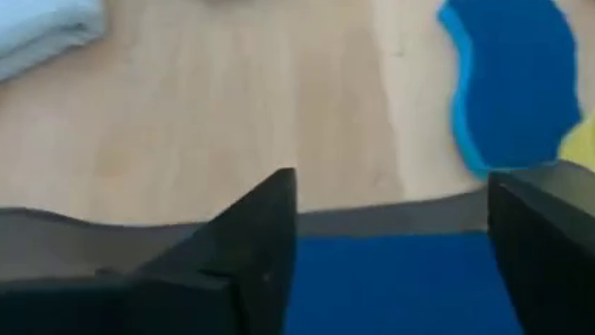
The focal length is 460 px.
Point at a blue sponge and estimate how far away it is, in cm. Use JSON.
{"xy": [516, 110], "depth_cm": 22.6}
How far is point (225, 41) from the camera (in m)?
0.25
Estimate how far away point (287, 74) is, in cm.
24.3
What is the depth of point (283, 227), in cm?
8.6
